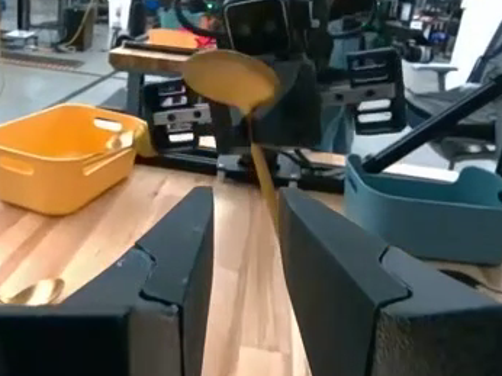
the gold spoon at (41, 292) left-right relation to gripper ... left
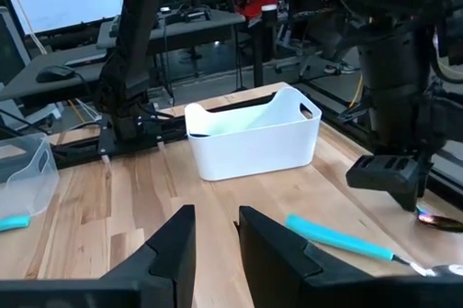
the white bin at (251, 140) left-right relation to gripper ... right
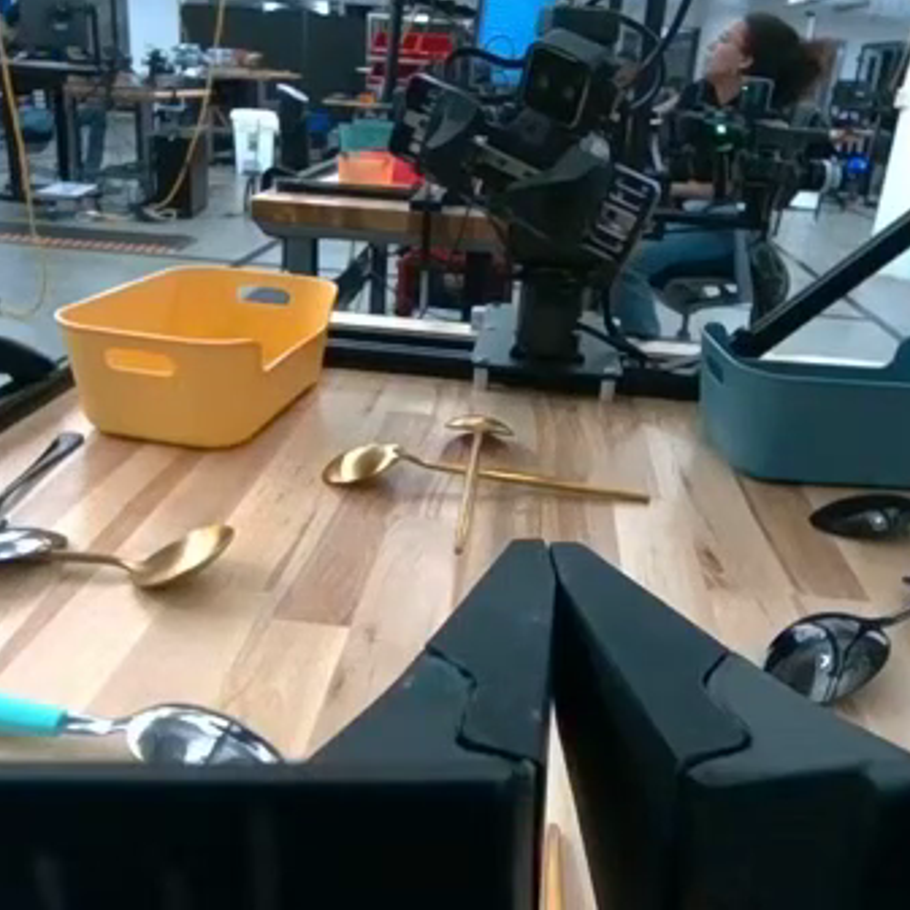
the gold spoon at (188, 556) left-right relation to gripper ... left
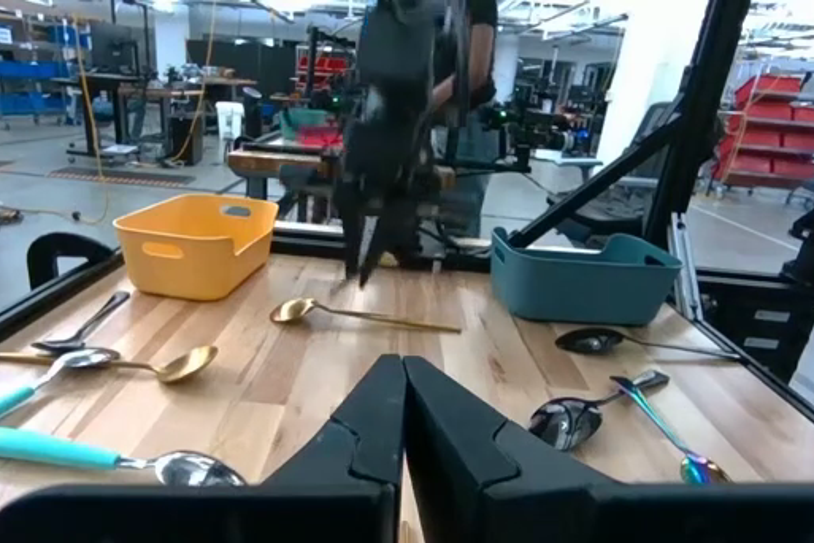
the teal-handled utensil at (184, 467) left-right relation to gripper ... left
